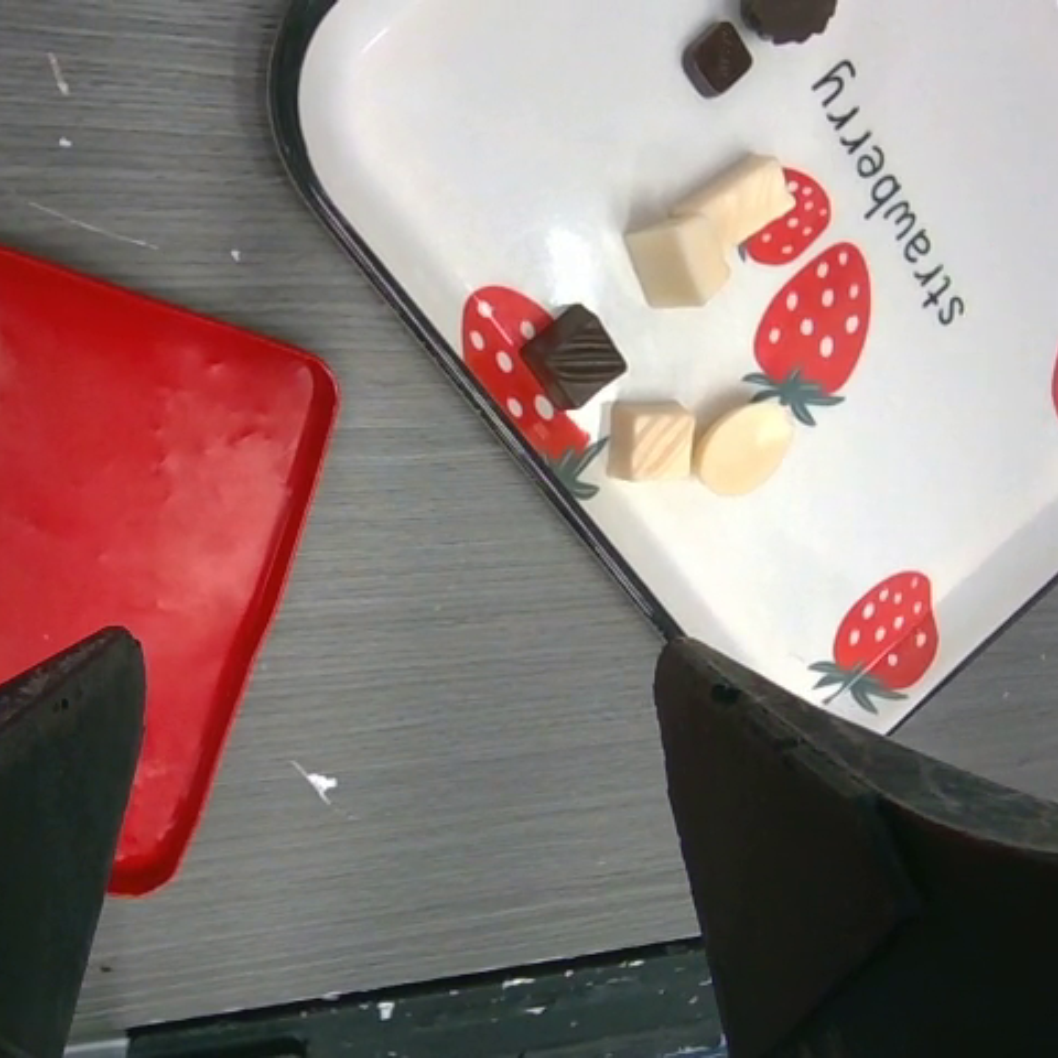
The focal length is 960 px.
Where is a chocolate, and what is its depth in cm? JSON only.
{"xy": [578, 364], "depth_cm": 30.9}
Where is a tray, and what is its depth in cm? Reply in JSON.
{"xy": [492, 126], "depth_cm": 29.4}
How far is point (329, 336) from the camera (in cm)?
30.4
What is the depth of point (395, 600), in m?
0.338
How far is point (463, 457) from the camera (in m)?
0.328
